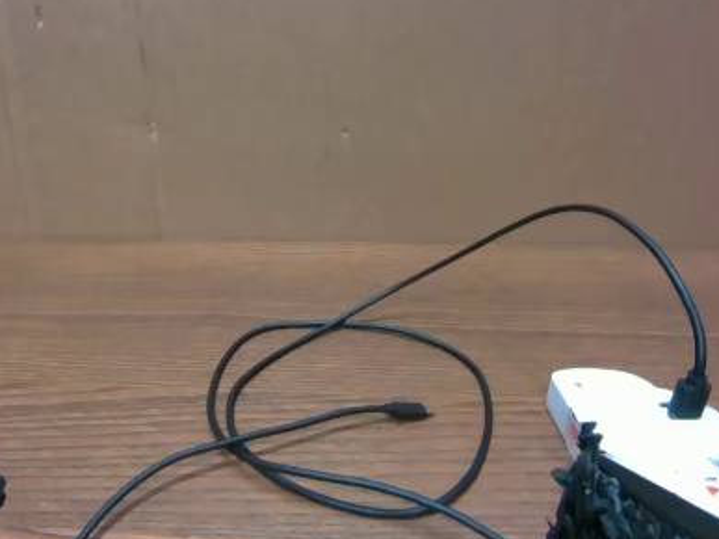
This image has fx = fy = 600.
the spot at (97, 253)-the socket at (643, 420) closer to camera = the socket at (643, 420)
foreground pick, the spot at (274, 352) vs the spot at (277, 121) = the spot at (274, 352)
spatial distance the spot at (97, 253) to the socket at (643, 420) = 498 millimetres
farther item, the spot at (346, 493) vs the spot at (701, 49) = the spot at (701, 49)
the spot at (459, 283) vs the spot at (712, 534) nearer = the spot at (712, 534)
